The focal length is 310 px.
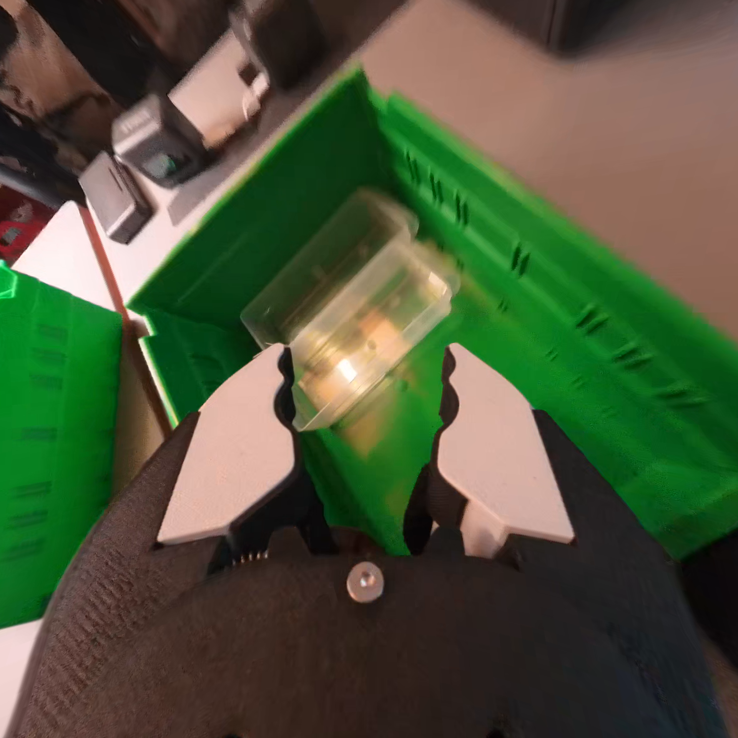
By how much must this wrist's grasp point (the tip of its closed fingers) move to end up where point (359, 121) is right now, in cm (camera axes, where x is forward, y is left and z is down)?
(5.6, 0.5, -15.0)

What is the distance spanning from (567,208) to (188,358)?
289 mm

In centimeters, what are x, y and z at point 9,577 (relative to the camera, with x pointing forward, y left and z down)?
(23.7, 27.5, 15.9)

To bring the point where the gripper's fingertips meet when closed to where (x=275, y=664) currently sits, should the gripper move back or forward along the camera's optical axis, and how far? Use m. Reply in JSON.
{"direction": "back", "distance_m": 0.102}

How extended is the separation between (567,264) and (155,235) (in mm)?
435

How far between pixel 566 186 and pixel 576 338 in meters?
0.131

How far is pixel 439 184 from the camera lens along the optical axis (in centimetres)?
18.4

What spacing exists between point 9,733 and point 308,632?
3.8 centimetres

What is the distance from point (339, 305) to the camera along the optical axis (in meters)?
0.256

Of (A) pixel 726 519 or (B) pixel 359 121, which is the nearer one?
(A) pixel 726 519

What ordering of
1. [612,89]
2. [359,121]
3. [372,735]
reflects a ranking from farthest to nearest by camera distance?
[612,89]
[359,121]
[372,735]

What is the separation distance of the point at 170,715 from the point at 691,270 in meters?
0.290

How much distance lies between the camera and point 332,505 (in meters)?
0.245

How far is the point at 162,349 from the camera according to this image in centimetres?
20.3

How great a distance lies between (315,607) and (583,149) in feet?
1.025

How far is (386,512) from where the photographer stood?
0.756 feet

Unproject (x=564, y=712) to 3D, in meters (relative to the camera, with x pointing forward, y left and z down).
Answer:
(0.038, -0.024, 0.042)

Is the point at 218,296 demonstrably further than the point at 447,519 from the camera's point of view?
Yes

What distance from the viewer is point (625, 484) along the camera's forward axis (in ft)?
0.594

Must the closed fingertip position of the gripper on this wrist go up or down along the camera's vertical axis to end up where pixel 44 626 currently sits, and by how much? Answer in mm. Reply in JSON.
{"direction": "down", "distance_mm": 50}

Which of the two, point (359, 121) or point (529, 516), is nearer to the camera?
point (529, 516)

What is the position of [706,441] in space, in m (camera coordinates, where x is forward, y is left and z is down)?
(0.138, -0.150, 0.032)

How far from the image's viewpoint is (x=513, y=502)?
0.065m

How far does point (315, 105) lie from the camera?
0.595ft

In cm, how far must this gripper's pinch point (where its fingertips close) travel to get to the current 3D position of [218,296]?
16.2

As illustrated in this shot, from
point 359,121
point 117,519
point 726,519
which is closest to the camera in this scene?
point 117,519

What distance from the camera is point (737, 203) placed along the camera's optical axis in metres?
0.189
